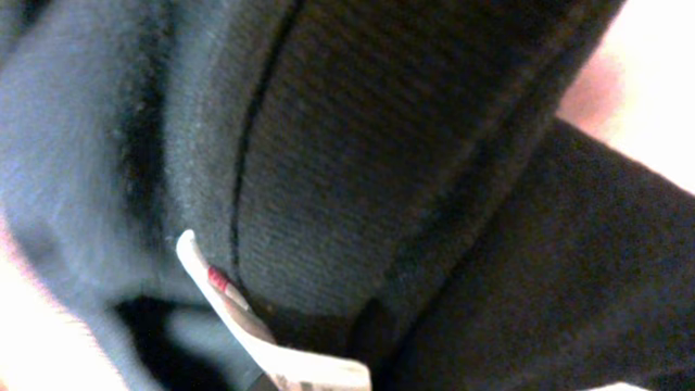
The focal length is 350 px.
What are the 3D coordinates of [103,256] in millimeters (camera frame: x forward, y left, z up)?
(137, 94, -25)

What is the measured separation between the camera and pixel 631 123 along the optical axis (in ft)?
0.314

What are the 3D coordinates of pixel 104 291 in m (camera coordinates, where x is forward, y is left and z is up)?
(0.146, 0.100, -0.041)

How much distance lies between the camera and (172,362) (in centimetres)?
14.4

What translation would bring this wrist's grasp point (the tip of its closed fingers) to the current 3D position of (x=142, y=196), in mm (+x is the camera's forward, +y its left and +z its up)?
(28, 70, 34)

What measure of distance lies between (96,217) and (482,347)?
0.138 metres

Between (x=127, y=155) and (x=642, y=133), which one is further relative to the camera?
(x=127, y=155)

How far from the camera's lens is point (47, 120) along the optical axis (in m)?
0.124

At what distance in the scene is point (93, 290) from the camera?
14.8cm

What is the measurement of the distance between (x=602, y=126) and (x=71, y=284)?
0.675 feet

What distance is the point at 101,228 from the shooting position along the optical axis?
0.432 feet

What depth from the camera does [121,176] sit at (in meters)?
0.122

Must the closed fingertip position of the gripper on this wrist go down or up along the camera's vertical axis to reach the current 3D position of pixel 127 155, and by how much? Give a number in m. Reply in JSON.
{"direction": "up", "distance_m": 0.048}

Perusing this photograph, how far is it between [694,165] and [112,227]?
0.185 meters

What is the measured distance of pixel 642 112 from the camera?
0.308 ft

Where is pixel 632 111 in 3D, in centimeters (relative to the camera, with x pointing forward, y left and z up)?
(9.5, -7.8, 2.3)

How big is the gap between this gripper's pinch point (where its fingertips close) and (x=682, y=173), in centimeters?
10.1

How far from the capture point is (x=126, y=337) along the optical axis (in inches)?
5.95

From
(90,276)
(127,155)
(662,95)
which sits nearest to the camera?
(662,95)

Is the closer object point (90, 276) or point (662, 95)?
point (662, 95)

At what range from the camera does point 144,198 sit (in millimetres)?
123

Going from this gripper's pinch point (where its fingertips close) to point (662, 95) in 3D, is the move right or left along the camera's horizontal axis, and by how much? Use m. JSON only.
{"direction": "right", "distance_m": 0.083}

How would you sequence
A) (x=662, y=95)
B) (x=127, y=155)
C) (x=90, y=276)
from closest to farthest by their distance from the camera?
(x=662, y=95)
(x=127, y=155)
(x=90, y=276)

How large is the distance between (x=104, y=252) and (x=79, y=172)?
0.032 metres
